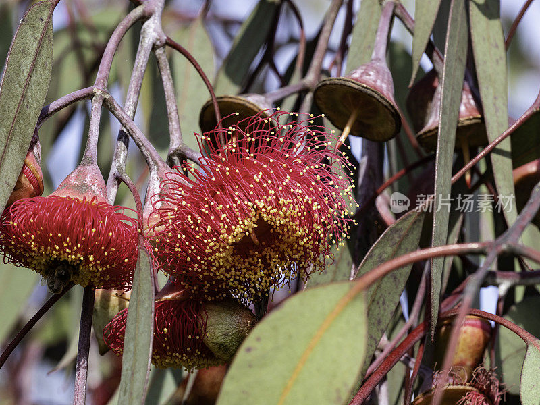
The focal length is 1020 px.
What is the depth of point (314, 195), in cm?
26.9
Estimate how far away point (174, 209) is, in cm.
25.8
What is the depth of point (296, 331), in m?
0.218
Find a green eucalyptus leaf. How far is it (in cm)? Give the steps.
Location: (392, 281)
Edge pixels: (361, 376), (407, 213)
Size in the image = sqrt((407 - 361)**2 + (376 - 213)**2) = 169 px
True size ~ 4.7 cm
Distance = focal length * true size / size in the image = 1020 * 4.7 / 169 = 28.4 cm
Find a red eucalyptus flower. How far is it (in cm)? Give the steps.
Location: (254, 207)
Edge pixels: (163, 269), (337, 150)
Size in the image = sqrt((337 - 163)**2 + (269 - 150)**2) = 211 px
True size ~ 5.4 cm
Distance = focal length * true size / size in the image = 1020 * 5.4 / 211 = 26.1 cm
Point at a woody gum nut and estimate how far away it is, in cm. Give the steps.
Location: (233, 110)
Edge pixels: (199, 119), (269, 100)
Size in the image = sqrt((269 - 199)**2 + (119 - 100)**2) = 73 px
True size ~ 2.2 cm
Distance = focal length * true size / size in the image = 1020 * 2.2 / 73 = 30.7 cm
